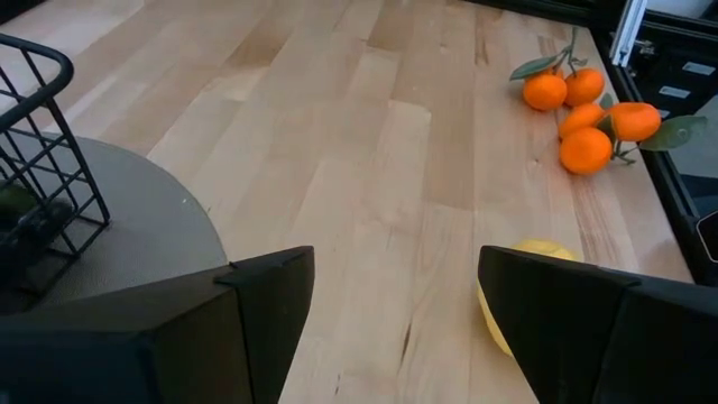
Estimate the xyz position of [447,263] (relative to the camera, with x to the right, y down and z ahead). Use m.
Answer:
(0.070, 0.046, 0.298)

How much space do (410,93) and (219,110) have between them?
22.9 cm

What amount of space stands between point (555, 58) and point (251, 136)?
0.384 meters

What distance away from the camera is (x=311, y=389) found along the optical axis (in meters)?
0.223

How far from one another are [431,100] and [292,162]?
20.6cm

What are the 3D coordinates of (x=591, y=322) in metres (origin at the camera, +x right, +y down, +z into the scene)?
(0.047, 0.024, 0.074)

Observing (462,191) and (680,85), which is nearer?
(462,191)

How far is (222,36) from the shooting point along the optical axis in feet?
1.607

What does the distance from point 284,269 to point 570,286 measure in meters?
0.066

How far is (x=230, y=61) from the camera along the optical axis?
17.83 inches

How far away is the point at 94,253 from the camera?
0.262m

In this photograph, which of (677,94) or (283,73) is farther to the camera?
(677,94)

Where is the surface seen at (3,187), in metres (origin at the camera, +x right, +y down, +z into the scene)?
(-0.205, -0.011, 0.205)

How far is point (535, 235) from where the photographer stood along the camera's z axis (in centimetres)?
33.0

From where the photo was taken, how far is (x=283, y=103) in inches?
16.14

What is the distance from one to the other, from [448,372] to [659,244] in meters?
0.258

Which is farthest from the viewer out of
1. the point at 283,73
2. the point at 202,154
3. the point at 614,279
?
the point at 283,73

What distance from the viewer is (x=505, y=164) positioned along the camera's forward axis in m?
0.391

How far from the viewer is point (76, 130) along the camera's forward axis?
0.340 meters

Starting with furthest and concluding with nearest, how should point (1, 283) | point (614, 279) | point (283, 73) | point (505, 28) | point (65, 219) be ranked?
point (505, 28), point (283, 73), point (65, 219), point (1, 283), point (614, 279)

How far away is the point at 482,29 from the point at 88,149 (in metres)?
0.607

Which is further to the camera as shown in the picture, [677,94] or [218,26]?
[677,94]

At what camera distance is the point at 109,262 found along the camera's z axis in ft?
0.849
